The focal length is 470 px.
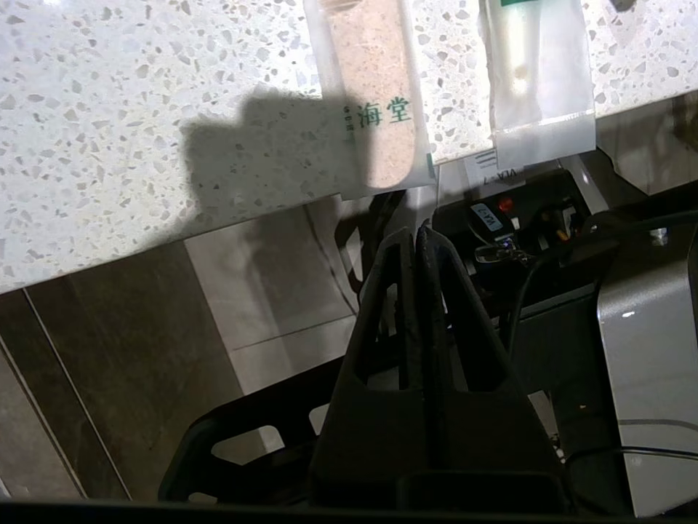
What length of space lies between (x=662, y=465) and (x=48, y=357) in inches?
22.35

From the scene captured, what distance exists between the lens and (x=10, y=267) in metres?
0.19

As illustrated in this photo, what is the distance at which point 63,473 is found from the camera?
1.648 ft

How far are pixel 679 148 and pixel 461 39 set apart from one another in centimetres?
118.9

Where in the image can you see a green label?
(510, 0)

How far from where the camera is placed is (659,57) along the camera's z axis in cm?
18.7

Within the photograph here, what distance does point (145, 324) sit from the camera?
784 millimetres

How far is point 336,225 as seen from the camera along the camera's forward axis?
1.08 metres

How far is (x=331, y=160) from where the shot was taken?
187 millimetres

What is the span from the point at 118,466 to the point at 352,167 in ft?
1.87

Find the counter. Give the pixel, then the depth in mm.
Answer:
[92,145], 180 mm

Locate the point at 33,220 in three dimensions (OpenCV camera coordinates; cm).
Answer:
(-11.9, -1.6, 18.5)

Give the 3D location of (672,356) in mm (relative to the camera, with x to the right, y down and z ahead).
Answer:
(164, 48, 231)

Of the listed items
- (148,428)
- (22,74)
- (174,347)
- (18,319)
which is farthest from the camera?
(174,347)

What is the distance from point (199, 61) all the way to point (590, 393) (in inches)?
9.37

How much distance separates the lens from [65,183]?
7.18 inches

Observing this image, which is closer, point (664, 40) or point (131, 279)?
point (664, 40)

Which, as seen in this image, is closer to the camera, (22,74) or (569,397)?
(22,74)

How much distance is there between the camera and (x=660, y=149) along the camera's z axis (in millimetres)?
1084
